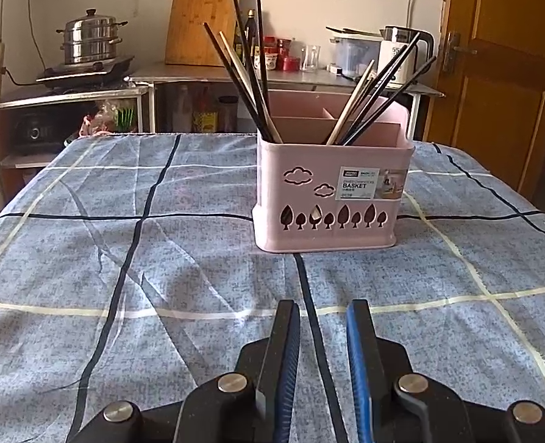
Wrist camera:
(1) Determine the distance from the point at (x=389, y=243) to the point at (x=394, y=52). Measure in m.
Solution: 1.122
(2) How far from the camera would you say the point at (x=53, y=254) is in m?
Solution: 0.337
(3) At what distance from the camera does the point at (x=209, y=363) appear in m?
Solution: 0.244
(4) How far into the scene is the point at (x=394, y=52), counting from the camera in m?
Solution: 1.240
(5) Estimate the depth separation of the point at (x=389, y=243) relative to the point at (x=460, y=416). Measure in m.
Solution: 0.322
(6) Looking at this photo, is the point at (x=285, y=0) or the point at (x=61, y=83) farther from where the picture was taken?
Solution: point at (x=285, y=0)
